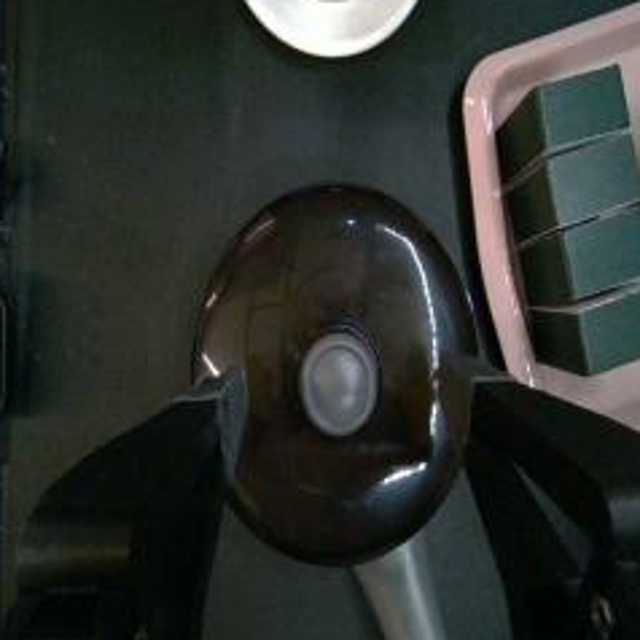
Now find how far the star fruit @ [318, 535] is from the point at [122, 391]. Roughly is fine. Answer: I can't tell, because I don't see any star fruit.
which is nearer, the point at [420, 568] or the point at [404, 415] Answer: The point at [404, 415]
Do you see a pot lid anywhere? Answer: Yes
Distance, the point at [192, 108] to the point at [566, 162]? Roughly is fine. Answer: 17 centimeters
